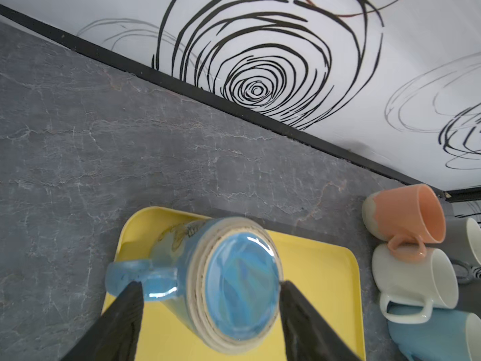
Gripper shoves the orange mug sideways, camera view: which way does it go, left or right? right
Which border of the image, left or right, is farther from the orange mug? left
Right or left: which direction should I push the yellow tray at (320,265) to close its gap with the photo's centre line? left
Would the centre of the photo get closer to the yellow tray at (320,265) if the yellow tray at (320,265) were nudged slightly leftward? yes
